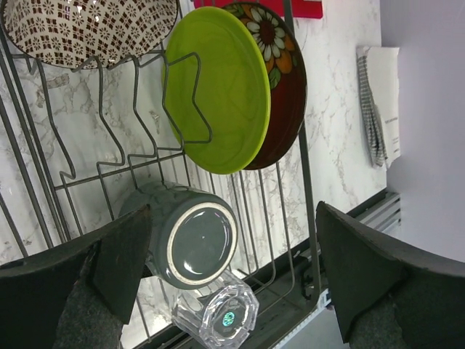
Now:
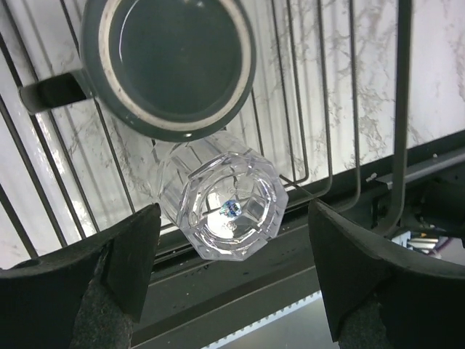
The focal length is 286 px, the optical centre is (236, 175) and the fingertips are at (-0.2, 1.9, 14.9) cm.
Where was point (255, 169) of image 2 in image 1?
[240, 292]
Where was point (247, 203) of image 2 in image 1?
[236, 313]
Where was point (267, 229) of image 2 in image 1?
[248, 326]
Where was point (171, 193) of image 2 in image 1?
[185, 315]
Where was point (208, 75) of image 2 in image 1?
[216, 248]
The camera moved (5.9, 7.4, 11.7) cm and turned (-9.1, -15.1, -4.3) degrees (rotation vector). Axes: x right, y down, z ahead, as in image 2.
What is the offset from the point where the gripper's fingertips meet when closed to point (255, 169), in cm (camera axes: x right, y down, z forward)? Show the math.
Match in image 1: (240, 292)
Lens distortion: small
With the camera's turn undone = (240, 292) rotated by (9.1, 15.1, 4.3) degrees = (308, 247)
Parallax in y = 247 - 169 = 78 px
Pixels from centre = 247 - 175 = 72 px
Depth = (focal length · move down - pixels from centre · move ahead) / parallax = (286 · 7.4 - 72 · 11.7) / 78 = (2116.4 - 842.4) / 78 = 1274 / 78 = 16.3 cm
Right of the camera = (x - centre x) · depth / focal length = (255 - 236) · 16.3 / 286 = 1.1 cm
Down from the camera = (y - centre y) · depth / focal length = (169 - 175) · 16.3 / 286 = -0.3 cm
From the fingertips = (right, down, depth) - fingertips = (1.1, -0.3, 16.3) - (-0.2, 1.9, 14.9) = (1.3, -2.2, 1.4) cm
Between the fingers? no
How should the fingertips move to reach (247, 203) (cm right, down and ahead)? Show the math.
Match in image 1: (236, 313)
Lens distortion: small
With the camera's turn undone = (236, 313) rotated by (9.1, 15.1, 4.3) degrees = (302, 266)
Parallax in y = 266 - 203 = 63 px
Pixels from centre = 266 - 175 = 91 px
Depth = (focal length · move down - pixels from centre · move ahead) / parallax = (286 · 7.4 - 91 · 11.7) / 63 = (2116.4 - 1064.7) / 63 = 1051.7 / 63 = 16.7 cm
Right of the camera = (x - centre x) · depth / focal length = (247 - 236) · 16.7 / 286 = 0.6 cm
Down from the camera = (y - centre y) · depth / focal length = (203 - 175) · 16.7 / 286 = 1.6 cm
From the fingertips = (right, down, depth) - fingertips = (0.6, 1.6, 16.7) - (-0.2, 1.9, 14.9) = (0.8, -0.3, 1.8) cm
Between the fingers? maybe
